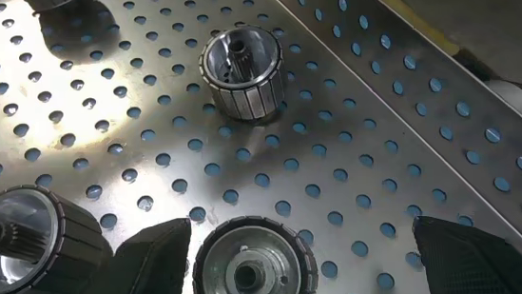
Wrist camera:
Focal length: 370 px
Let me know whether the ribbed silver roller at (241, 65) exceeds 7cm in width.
Nope
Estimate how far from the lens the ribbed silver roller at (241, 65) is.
The camera is 14.9cm from the ribbed silver roller at (241, 65).
